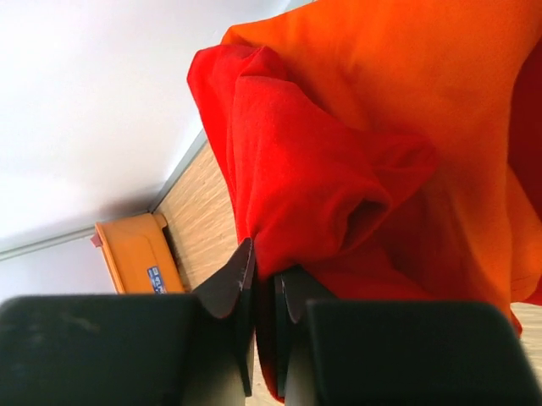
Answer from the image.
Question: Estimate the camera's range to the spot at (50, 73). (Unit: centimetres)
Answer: 32.3 centimeters.

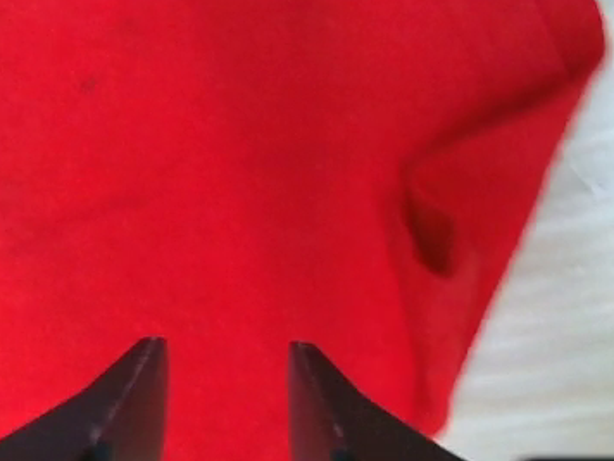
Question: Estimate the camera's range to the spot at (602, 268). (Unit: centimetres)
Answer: 20.9 centimeters.

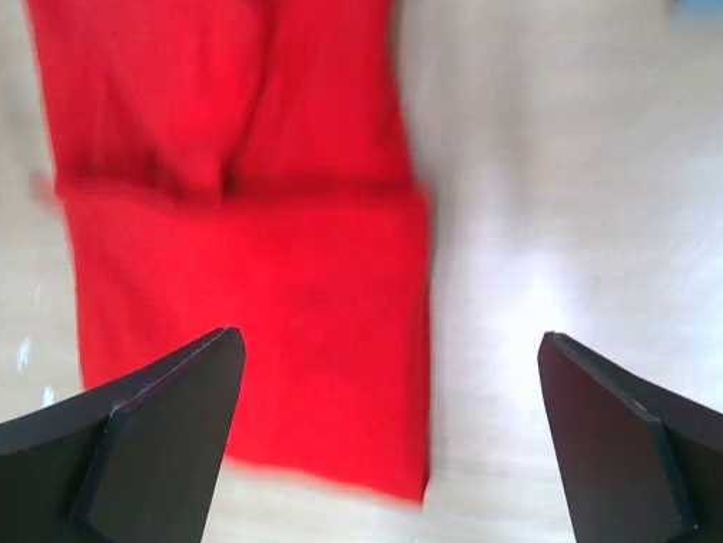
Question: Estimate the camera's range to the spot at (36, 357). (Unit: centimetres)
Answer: 43.6 centimeters.

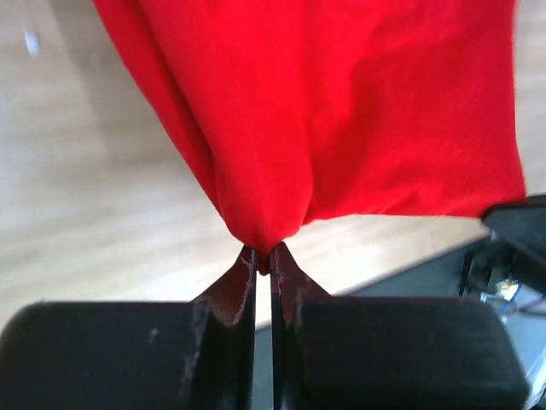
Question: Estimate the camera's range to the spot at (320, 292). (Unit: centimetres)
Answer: 9.0 centimeters.

